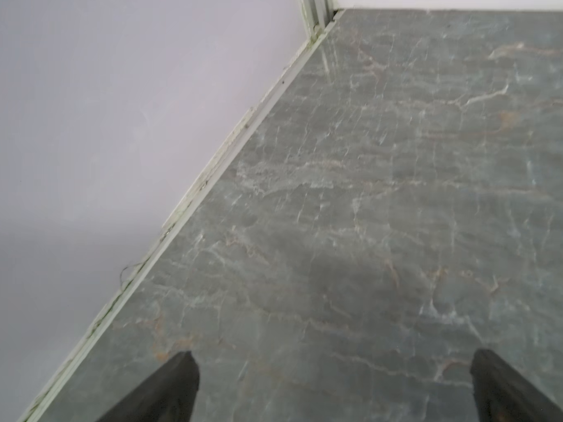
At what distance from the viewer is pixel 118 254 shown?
11.80 inches

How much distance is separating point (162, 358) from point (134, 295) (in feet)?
0.191

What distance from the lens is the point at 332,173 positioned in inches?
9.17

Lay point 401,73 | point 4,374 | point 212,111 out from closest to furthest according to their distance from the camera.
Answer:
point 4,374 < point 401,73 < point 212,111

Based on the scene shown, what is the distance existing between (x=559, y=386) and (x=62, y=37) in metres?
0.371

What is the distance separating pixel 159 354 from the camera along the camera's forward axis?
0.677 feet

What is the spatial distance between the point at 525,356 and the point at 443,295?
0.047 meters

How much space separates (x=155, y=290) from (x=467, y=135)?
0.274 m

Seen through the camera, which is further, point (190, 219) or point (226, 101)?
point (226, 101)

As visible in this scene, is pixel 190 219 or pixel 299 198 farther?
pixel 190 219

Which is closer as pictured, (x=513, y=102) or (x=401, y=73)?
(x=513, y=102)

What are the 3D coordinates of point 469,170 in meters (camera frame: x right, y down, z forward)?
(0.141, -0.028, 0.188)

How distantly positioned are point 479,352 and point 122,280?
317mm

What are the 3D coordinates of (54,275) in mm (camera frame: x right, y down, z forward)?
(-182, 49, 261)

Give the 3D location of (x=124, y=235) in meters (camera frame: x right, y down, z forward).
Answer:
(-0.149, 0.022, 0.300)

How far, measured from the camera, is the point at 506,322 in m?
0.135

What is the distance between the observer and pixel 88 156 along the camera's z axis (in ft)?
0.857

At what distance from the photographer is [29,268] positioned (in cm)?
24.7

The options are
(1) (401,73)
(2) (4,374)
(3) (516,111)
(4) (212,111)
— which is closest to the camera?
(3) (516,111)

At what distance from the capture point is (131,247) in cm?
30.8

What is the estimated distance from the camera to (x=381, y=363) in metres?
0.151

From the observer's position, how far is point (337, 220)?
20.8cm

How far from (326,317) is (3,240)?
0.234 meters
